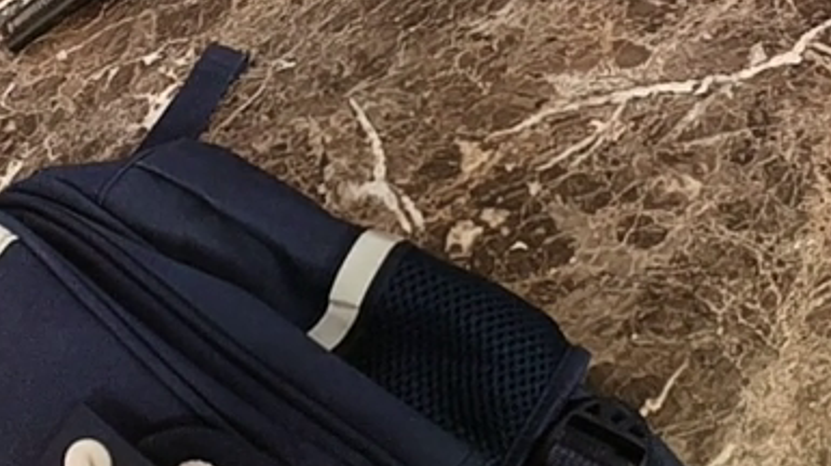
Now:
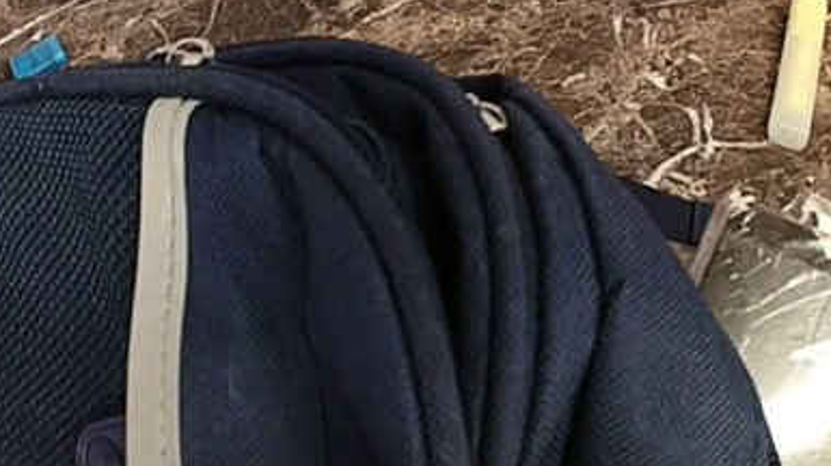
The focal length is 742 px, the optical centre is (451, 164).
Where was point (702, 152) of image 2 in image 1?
out of view
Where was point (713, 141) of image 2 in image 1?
out of view
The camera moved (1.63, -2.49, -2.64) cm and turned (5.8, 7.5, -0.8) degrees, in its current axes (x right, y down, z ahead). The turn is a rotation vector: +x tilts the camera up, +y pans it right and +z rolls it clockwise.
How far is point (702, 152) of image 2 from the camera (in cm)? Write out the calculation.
Same point in image 1: out of view, so can't triangulate
Depth ≈ 36.9 cm
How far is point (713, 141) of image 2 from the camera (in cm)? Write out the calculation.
Same point in image 1: out of view, so can't triangulate
Depth ≈ 37.2 cm
